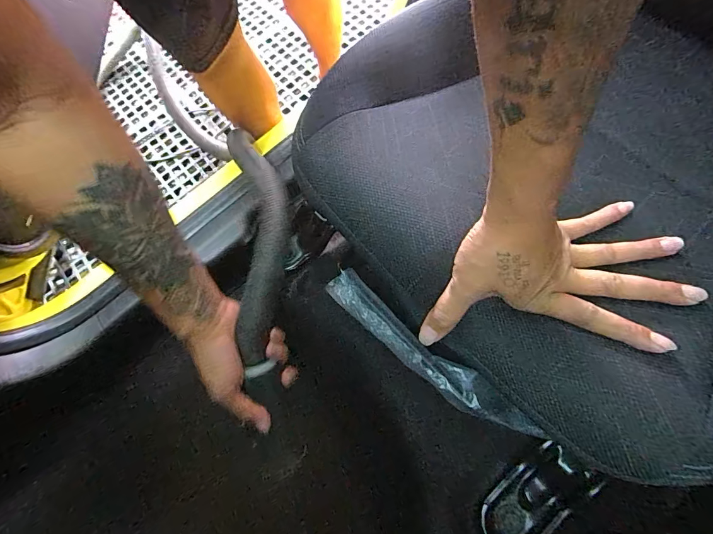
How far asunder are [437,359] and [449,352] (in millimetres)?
14

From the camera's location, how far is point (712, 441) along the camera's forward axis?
247 millimetres

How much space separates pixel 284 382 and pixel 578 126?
0.36 m

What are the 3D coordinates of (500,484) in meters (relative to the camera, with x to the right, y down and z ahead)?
(0.152, 0.231, 0.403)

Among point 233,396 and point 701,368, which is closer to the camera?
point 701,368

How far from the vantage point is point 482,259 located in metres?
0.28

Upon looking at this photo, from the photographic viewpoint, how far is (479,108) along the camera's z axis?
1.208 feet

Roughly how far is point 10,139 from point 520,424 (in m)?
0.45

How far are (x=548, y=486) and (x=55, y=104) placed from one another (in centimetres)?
52.7

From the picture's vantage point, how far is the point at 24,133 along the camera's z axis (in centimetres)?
24.0

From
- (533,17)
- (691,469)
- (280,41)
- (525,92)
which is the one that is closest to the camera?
(533,17)

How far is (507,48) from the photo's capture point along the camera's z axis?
18.6 cm

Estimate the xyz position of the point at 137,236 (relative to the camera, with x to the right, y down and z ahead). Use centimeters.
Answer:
(-17.7, -2.5, 30.8)

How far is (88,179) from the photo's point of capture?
0.27 m

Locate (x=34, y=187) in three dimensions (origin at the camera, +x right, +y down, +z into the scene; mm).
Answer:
(-217, -53, 257)

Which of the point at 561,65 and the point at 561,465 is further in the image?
the point at 561,465

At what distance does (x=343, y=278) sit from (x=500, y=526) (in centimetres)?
30.1

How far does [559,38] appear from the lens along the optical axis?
170 mm

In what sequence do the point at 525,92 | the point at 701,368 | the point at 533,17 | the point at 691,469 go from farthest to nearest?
1. the point at 701,368
2. the point at 691,469
3. the point at 525,92
4. the point at 533,17

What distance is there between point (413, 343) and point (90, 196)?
307 millimetres

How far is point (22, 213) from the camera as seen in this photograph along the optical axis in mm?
516

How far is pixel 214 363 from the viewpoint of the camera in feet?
1.26

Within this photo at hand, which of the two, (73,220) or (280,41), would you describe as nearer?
(73,220)
